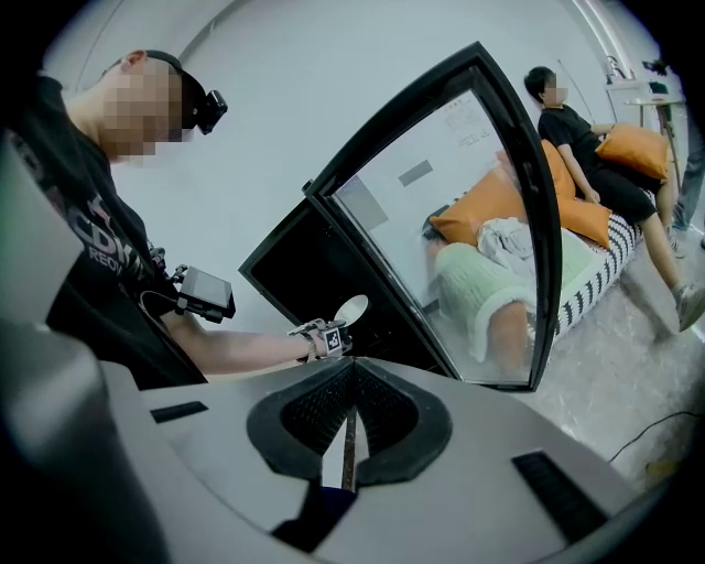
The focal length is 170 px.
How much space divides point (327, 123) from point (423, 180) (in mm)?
830

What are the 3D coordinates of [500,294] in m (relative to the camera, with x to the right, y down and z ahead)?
(0.368, 0.047, 0.343)

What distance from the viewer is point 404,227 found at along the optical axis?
31.3 cm

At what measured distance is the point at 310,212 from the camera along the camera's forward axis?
37.5 centimetres

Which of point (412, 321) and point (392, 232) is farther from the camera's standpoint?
point (412, 321)

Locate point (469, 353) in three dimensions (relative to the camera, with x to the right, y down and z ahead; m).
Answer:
(0.438, 0.297, 0.534)

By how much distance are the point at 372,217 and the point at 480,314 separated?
391 mm

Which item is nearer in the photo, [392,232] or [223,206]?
[392,232]

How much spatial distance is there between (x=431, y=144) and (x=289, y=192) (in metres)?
0.818

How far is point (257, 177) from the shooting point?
76.6cm

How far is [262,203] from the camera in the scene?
81.3 cm

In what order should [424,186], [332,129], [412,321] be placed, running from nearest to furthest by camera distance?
[424,186] → [412,321] → [332,129]

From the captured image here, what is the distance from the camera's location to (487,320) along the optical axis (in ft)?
1.266

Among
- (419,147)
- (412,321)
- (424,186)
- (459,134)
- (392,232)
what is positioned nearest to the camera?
(459,134)

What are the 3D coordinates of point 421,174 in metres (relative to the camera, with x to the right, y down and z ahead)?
(0.103, -0.162, 0.229)

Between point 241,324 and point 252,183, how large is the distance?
767mm

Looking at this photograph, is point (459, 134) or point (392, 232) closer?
point (459, 134)

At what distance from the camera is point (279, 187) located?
79.4 centimetres

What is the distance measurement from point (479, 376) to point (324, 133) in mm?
1381

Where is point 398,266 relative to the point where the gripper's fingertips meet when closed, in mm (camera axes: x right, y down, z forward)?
(108, -78, 286)

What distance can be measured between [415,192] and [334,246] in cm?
29.6

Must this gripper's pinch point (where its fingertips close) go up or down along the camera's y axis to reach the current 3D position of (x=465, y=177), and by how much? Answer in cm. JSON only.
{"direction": "up", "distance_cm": 20.1}

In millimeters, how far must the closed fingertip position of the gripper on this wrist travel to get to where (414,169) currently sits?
271

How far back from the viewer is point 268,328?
2.694ft

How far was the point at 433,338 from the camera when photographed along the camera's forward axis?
0.462 m

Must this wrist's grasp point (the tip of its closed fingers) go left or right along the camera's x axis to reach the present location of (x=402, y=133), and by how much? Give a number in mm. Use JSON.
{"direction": "right", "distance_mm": 74}

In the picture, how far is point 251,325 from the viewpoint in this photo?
754 mm
